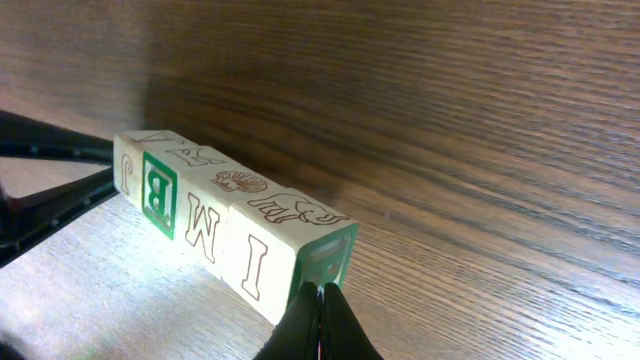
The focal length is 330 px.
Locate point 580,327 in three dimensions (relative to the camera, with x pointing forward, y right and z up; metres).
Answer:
(0.107, 0.087, -0.049)

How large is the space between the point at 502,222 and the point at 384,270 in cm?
4.9

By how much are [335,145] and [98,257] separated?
214 mm

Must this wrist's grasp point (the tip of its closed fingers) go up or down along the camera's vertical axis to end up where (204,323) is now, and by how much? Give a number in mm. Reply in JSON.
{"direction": "down", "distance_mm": 54}

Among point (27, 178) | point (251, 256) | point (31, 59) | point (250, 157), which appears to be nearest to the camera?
point (251, 256)

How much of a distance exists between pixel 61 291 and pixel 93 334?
0.163ft

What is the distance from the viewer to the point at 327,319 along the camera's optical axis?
0.230 feet

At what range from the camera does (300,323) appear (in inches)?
2.67

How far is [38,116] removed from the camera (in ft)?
0.786

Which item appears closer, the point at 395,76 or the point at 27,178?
the point at 395,76

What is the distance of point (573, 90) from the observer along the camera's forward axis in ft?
0.314

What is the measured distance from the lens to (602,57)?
0.091 meters

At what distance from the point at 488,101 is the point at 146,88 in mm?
170

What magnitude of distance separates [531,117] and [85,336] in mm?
355

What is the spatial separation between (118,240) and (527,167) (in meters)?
0.242

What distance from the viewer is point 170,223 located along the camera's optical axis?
0.130 m

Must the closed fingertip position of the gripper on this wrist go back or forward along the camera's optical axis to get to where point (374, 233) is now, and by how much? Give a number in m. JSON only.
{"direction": "forward", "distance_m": 0.040}

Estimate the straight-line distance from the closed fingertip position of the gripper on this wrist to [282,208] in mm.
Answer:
31

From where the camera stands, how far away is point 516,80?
102 millimetres

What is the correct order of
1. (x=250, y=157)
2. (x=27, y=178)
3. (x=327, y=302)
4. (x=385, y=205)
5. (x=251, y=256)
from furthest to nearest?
(x=27, y=178) > (x=250, y=157) > (x=385, y=205) > (x=251, y=256) > (x=327, y=302)

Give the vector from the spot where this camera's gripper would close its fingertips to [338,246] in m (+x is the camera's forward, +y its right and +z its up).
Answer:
(0.012, 0.007, 0.013)

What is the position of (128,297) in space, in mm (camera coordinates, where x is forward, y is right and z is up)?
(232, -136, -86)

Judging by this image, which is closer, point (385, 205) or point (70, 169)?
point (385, 205)

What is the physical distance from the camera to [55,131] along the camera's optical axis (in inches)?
5.72

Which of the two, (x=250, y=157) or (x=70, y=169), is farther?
(x=70, y=169)

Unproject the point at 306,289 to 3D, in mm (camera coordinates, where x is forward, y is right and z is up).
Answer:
(85, -3, -29)

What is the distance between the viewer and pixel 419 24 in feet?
0.365
